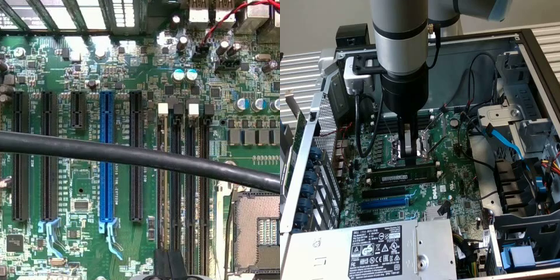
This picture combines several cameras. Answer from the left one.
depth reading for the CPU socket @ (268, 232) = 20.6 centimetres
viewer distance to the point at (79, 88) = 21.2 centimetres
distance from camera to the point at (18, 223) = 20.8 centimetres
